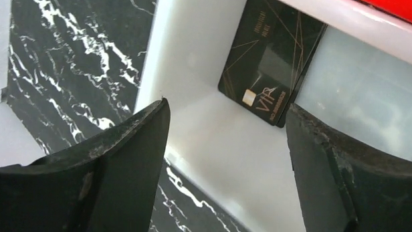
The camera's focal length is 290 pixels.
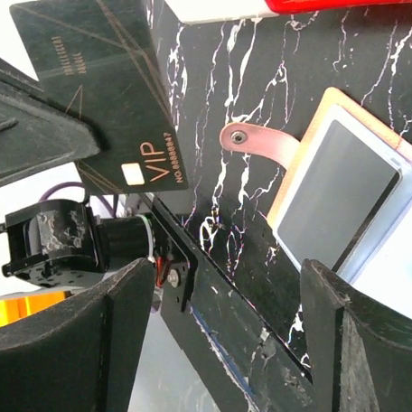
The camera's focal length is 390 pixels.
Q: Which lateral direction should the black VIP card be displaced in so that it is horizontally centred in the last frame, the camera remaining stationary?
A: Right
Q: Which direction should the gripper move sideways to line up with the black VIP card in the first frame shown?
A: Right
